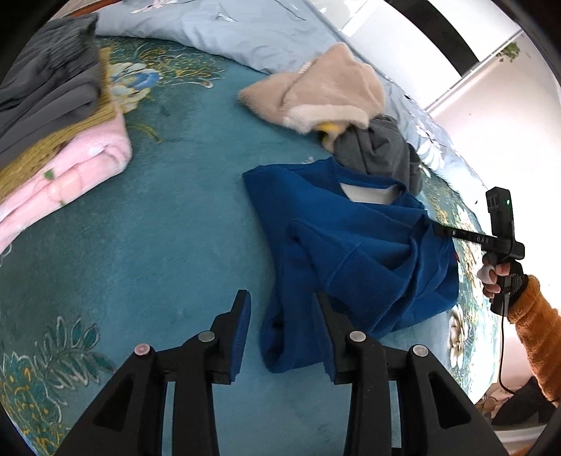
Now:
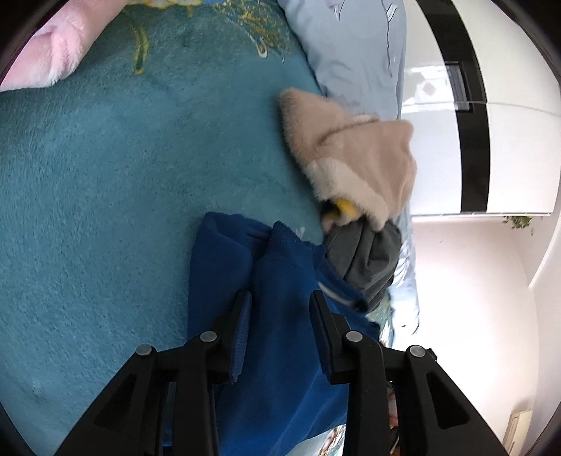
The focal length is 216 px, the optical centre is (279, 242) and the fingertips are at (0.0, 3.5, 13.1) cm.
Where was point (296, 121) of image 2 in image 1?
[258, 104]
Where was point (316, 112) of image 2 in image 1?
[266, 89]
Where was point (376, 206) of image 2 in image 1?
[350, 113]
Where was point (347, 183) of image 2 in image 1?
[313, 113]
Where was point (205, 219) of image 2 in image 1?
[245, 176]
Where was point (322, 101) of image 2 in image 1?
[266, 81]
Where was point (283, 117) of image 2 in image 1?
[249, 108]
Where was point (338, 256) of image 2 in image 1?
[350, 160]
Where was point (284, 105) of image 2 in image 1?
[245, 101]
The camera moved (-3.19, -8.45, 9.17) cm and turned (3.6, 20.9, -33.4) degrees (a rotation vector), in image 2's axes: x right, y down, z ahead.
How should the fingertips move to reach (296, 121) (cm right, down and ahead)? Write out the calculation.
Same point in image 1: (258, 104)
Lens distortion: too large to triangulate
Depth ≈ 20.2 cm
Right of the camera ≈ 1.8 cm
Down from the camera ≈ -12.8 cm
From the fingertips = (right, down, depth) − fingertips = (1.8, -12.8, 20.2) − (0.0, 3.5, 13.1) = (1.8, -16.3, 7.1) cm
Would closing now pinch that exact spot? no
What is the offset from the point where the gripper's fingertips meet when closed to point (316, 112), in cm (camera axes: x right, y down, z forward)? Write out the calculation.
Same point in image 1: (266, 89)
Lens distortion: too large to triangulate
Depth ≈ 21.9 cm
Right of the camera ≈ 4.4 cm
Down from the camera ≈ -15.4 cm
From the fingertips = (right, down, depth) − fingertips = (4.4, -15.4, 21.9) − (0.0, 3.5, 13.1) = (4.4, -18.9, 8.8) cm
Would closing now pinch that exact spot? no
